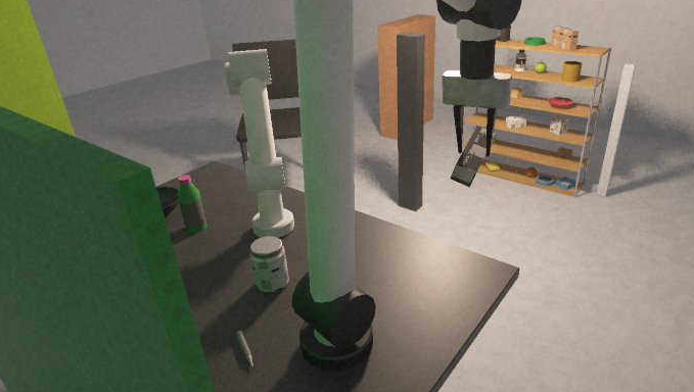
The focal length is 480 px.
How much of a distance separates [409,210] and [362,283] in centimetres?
156.9

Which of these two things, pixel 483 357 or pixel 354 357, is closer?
pixel 354 357

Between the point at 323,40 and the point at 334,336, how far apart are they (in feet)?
1.577

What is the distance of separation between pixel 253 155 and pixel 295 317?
0.419 metres

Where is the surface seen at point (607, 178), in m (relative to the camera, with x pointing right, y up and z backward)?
(1.427, 0.097, -2.540)

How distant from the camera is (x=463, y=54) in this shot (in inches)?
34.87

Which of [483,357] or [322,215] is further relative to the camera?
[483,357]

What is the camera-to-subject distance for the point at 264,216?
4.079 ft

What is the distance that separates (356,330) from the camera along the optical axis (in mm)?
846

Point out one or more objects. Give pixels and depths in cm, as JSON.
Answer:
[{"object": "box", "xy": [470, 158], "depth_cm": 96.3}, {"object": "bottle", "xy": [190, 205], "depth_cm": 125.8}, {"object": "jar", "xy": [269, 263], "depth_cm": 101.9}]

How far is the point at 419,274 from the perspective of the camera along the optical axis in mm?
1083

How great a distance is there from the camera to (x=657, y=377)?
1.561 m

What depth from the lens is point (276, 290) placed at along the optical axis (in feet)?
3.466

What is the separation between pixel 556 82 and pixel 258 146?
73.49 inches

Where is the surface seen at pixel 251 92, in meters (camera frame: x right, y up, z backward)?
(-0.228, 0.250, -1.153)

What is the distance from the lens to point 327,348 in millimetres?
863

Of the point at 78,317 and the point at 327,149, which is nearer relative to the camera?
the point at 78,317

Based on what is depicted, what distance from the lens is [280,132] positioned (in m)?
2.487
